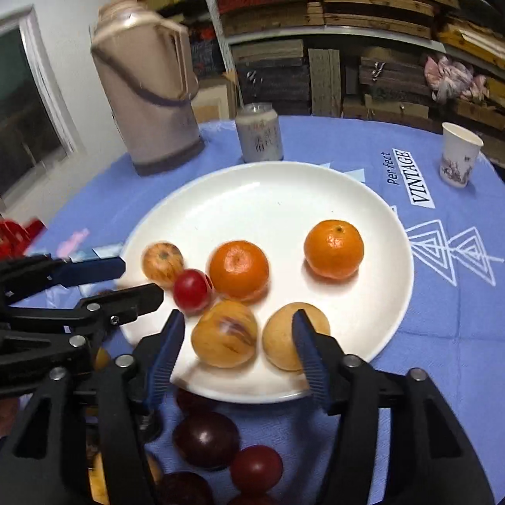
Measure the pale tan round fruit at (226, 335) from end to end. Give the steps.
Real size ≈ 4.1 cm
Edges: (198, 356), (254, 316)
Size in the image = √((254 - 198)² + (356 - 316)²) = 69 px
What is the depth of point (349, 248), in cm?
15.8
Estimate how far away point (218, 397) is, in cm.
11.3
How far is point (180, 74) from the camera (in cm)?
31.8
